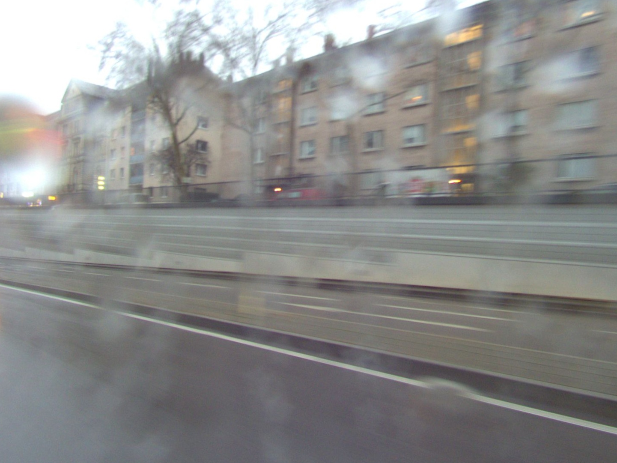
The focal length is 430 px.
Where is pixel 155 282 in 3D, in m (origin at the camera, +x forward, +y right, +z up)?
(24.59, -8.87, -2.86)

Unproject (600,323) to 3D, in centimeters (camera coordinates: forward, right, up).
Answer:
(1104, 741, -226)

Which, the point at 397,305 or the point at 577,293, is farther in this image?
the point at 397,305

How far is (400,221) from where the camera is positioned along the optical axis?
14.8m

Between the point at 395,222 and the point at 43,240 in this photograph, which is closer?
the point at 395,222

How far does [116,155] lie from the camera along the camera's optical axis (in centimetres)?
6020

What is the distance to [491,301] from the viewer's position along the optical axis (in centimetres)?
1219

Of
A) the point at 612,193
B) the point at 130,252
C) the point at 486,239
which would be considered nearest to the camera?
the point at 612,193

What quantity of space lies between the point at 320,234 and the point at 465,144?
1488cm

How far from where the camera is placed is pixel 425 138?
29.4 m

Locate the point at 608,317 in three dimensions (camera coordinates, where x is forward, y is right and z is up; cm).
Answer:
(1090, 751, -210)

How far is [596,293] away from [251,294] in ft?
42.8

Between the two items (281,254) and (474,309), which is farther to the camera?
(281,254)

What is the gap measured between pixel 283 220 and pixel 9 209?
132 ft

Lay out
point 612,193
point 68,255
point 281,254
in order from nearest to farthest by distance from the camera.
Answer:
point 612,193 → point 281,254 → point 68,255

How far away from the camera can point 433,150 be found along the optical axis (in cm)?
2855

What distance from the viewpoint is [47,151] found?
74504 millimetres

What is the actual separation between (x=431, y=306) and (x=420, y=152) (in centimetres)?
1772

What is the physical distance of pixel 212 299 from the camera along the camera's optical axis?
21318mm

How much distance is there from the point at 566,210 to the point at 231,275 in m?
13.4

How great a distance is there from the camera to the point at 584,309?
10.8 metres

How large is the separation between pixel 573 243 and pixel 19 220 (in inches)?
1875

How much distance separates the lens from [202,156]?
173 feet
